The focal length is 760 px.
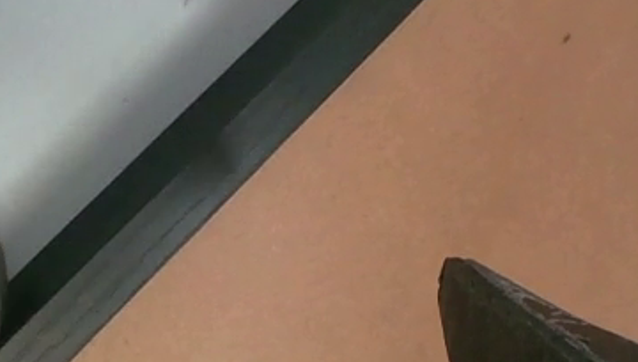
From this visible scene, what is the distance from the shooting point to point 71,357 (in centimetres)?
15.4

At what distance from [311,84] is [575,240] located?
134mm

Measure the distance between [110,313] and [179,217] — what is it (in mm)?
25

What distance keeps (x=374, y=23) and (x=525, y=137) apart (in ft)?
0.244

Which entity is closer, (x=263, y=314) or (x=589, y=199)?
(x=263, y=314)

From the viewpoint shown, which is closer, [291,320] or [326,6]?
[326,6]

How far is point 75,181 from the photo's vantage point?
0.504 feet

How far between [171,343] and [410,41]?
94mm

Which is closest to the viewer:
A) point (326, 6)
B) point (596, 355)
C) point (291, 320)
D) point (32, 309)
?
point (596, 355)

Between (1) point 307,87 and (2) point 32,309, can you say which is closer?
(2) point 32,309

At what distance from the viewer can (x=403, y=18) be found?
190 millimetres

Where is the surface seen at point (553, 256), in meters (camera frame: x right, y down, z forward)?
(0.076, 0.025, 0.261)

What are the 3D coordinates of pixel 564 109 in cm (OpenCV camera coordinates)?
(7.3, -2.2, 24.1)

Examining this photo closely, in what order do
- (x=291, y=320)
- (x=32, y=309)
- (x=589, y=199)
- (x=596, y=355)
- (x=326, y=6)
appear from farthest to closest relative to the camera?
(x=589, y=199) > (x=291, y=320) > (x=326, y=6) > (x=32, y=309) > (x=596, y=355)

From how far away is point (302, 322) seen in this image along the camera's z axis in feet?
0.650

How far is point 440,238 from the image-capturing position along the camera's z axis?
0.224 metres

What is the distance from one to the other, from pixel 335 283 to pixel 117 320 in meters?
0.061

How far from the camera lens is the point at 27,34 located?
139 mm

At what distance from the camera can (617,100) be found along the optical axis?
25.7 centimetres

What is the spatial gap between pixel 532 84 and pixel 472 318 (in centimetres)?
11.4

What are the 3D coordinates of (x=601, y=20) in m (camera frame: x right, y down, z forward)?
(0.083, -0.048, 0.239)

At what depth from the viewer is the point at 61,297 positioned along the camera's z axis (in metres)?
0.147

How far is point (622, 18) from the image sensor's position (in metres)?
0.246
